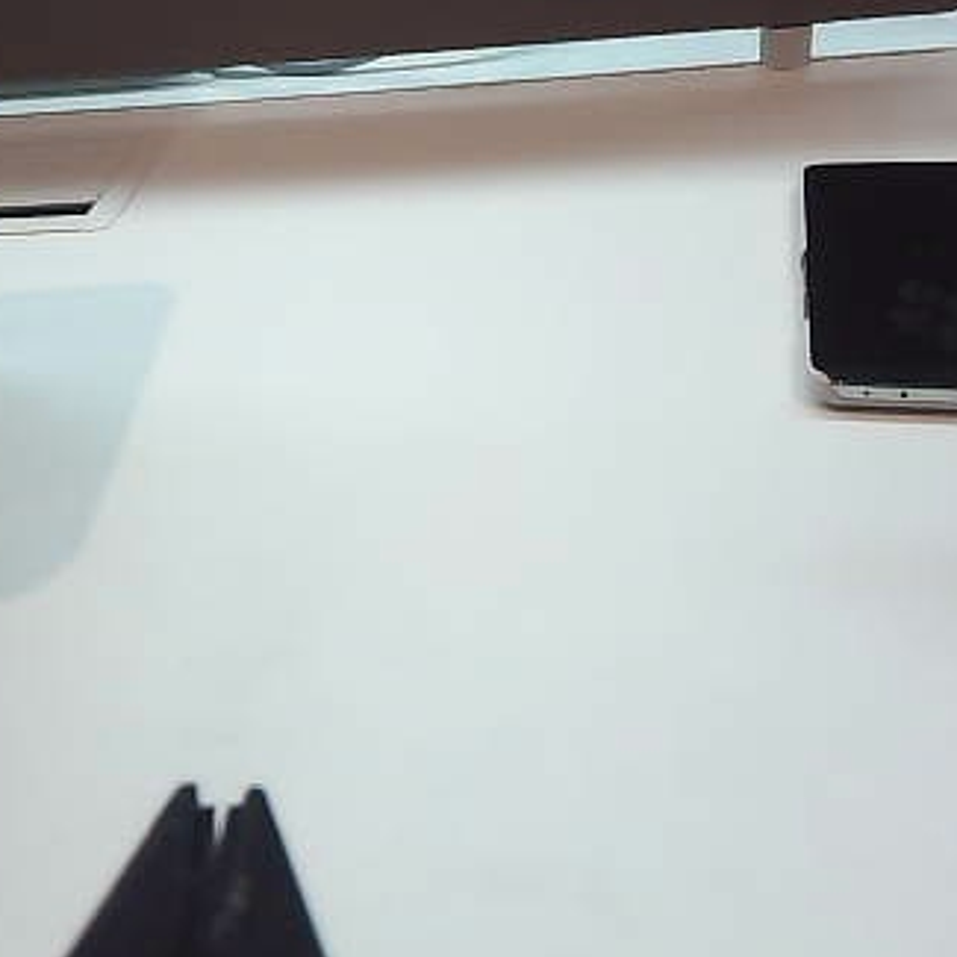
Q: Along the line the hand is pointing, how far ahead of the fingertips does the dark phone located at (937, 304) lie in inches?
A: 11.9
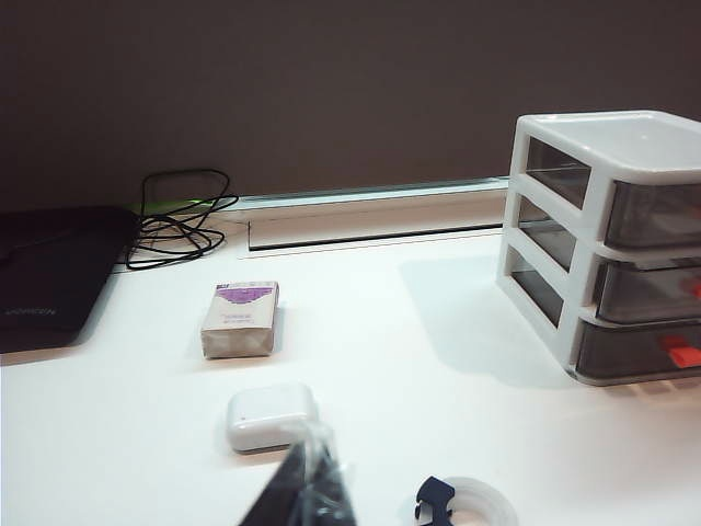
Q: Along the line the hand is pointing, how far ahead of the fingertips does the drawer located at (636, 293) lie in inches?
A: 8.1
